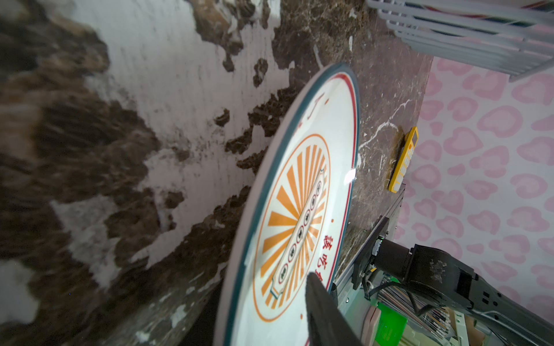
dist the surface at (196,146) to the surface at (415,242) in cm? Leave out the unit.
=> 83
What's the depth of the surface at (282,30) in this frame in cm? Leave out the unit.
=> 11
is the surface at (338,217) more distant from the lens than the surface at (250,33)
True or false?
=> true
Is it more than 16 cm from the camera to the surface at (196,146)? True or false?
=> false
